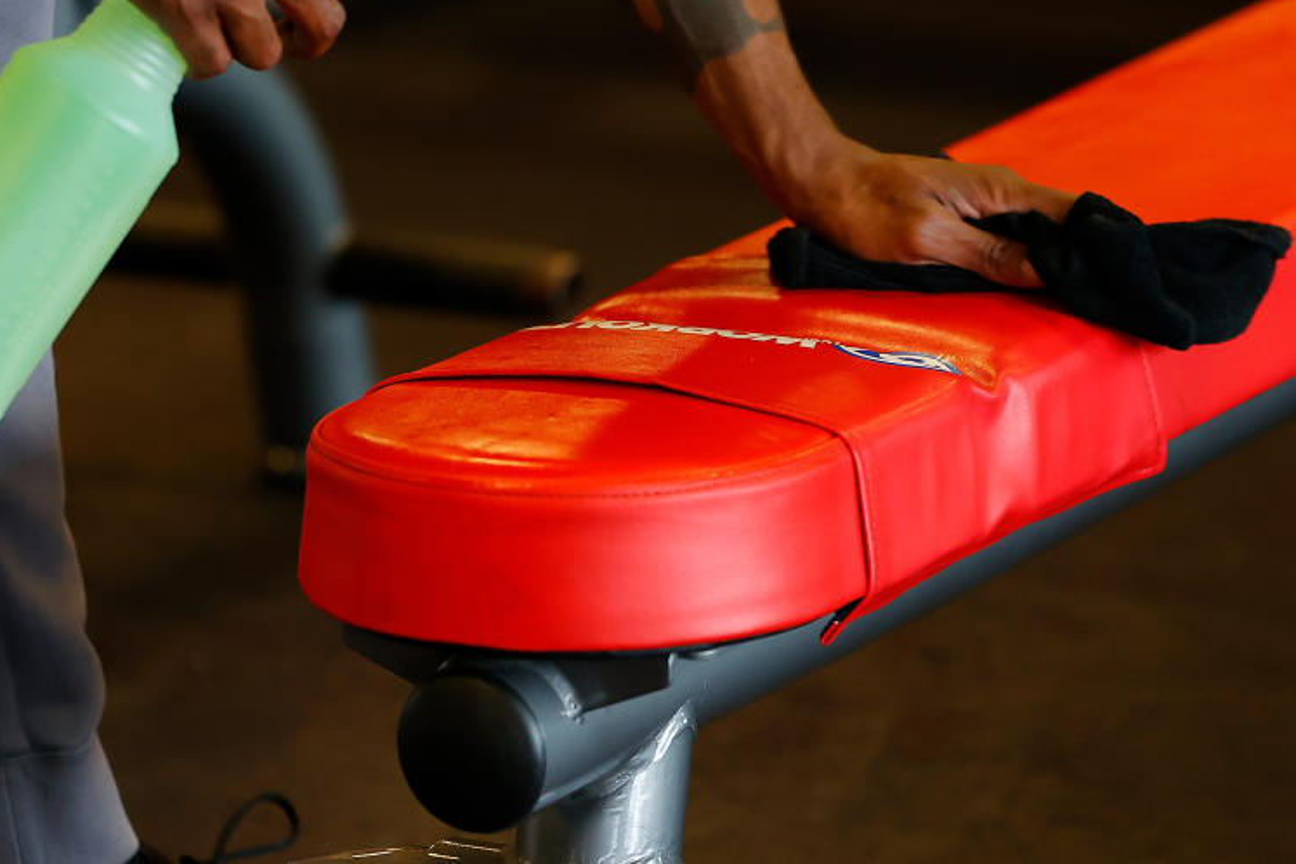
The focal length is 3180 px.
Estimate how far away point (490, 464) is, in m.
1.301
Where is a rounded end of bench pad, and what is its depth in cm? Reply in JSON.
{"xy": [575, 516], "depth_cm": 127.4}
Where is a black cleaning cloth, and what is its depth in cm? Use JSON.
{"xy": [1086, 271], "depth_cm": 144.1}
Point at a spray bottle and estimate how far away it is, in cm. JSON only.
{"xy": [37, 195], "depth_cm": 127.7}
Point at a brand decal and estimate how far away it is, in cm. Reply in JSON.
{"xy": [757, 337], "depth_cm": 143.9}
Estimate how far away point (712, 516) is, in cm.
128.2
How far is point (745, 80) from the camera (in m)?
1.558
